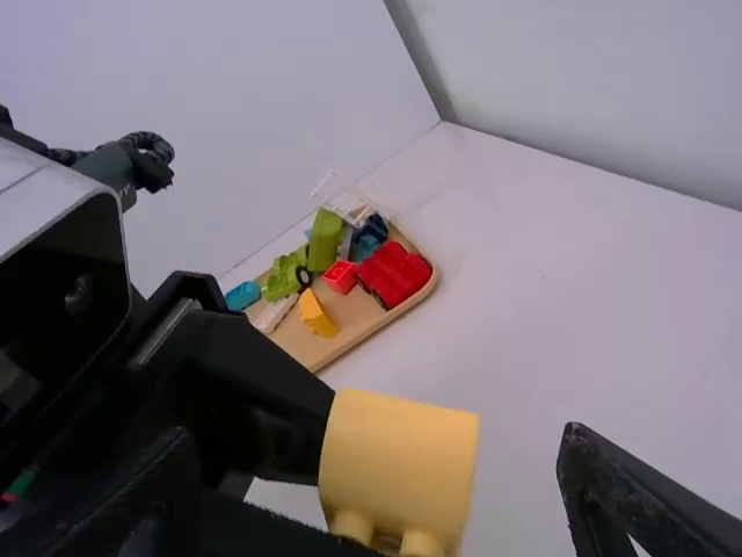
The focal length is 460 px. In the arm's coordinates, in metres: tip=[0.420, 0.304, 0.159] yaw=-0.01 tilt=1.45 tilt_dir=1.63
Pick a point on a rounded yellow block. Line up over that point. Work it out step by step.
Rounded yellow block: pixel (400, 458)
Where the gripper would land: (380, 455)
Offset right in the picture ~ 0.004 m
Offset up in the picture ~ 0.000 m
Picture right, in the arm's axes = (cos(yaw), sin(yaw)) = (cos(-0.01), sin(-0.01)) = (1.000, -0.010)
Picture up, in the arm's axes = (-sin(yaw), cos(yaw)) = (0.010, 1.000)
Move = offset right * picture right + offset up * picture up = 0.004 * (1.000, -0.010) + 0.000 * (0.010, 1.000) = (0.004, 0.000) m
New position = tip + move = (0.420, 0.304) + (0.004, 0.000) = (0.424, 0.304) m
Length of the move = sqrt(0.004**2 + 0.000**2) = 0.004 m
Already lined up (within 0.02 m)? 0.004 < 0.02, so yes
